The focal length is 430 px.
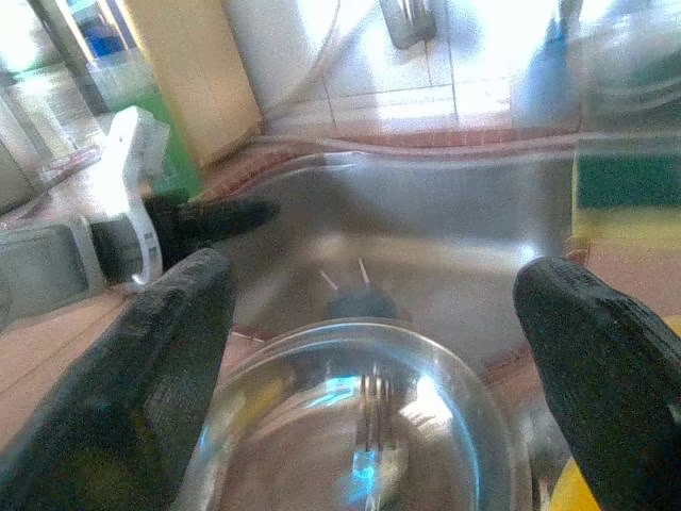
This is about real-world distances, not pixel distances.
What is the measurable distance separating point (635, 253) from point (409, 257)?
32.1 centimetres

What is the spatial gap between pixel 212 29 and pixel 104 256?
1.386 ft

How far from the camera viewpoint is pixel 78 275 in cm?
25.2

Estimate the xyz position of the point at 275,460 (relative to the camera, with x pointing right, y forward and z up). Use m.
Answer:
(-0.029, 0.188, -0.092)

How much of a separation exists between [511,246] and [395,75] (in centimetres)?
25.5

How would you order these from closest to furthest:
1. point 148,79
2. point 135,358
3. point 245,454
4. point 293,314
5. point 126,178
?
point 135,358, point 245,454, point 126,178, point 148,79, point 293,314

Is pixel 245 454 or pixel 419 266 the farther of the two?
pixel 419 266

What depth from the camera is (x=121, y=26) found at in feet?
1.60

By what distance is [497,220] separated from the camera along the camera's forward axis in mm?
472

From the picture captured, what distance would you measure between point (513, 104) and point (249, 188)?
32.2cm

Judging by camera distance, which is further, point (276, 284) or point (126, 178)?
point (276, 284)

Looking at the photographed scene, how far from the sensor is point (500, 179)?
0.44 metres

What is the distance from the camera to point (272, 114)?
676mm

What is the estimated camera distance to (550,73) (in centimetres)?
39.3

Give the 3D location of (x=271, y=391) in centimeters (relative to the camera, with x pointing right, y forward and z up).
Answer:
(-3.3, 20.4, -6.7)

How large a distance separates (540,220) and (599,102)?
0.12 m

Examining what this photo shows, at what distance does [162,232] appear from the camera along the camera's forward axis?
0.923 feet

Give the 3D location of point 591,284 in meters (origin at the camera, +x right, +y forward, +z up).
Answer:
(0.047, 0.079, -0.006)

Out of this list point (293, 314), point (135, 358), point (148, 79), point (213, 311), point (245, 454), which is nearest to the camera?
point (135, 358)

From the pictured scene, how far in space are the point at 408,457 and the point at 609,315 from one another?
0.12 m

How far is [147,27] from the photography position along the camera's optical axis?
0.49m

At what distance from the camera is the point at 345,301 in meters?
0.43

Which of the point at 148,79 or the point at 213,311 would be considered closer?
the point at 213,311
